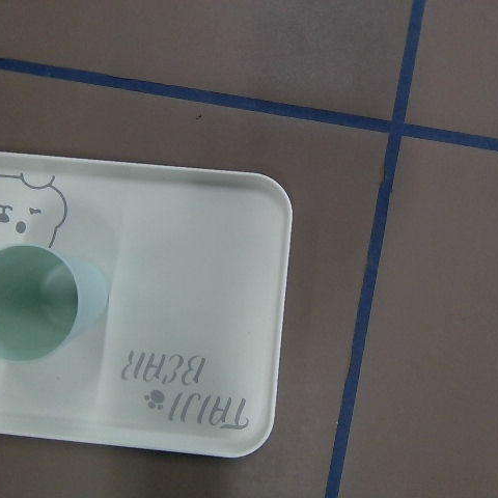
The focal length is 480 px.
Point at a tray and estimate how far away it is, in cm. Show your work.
Position in the image: (174, 370)
Opposite edges: (85, 441), (109, 162)
Size in the image = √((109 - 85)² + (441 - 162)²) = 280 px
Real size ≈ 22.3 cm
Distance from the camera = focal length · real size / size in the image = 480 · 22.3 / 280 = 38.2 cm
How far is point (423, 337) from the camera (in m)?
0.381
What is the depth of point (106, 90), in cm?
39.4
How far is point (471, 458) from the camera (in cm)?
37.7
